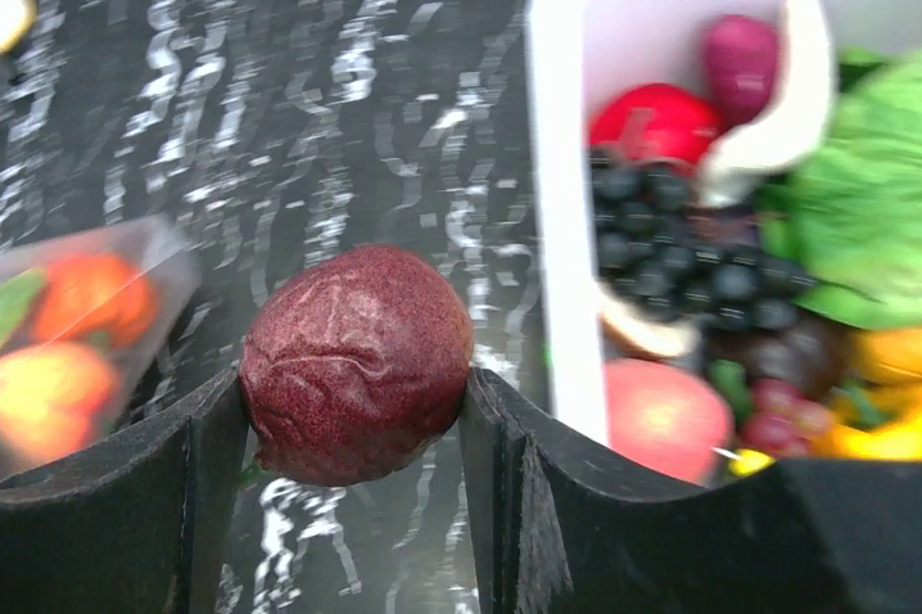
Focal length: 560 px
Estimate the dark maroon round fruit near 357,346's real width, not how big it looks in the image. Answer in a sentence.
The width across the dark maroon round fruit near 357,346 works out to 2.2 inches.

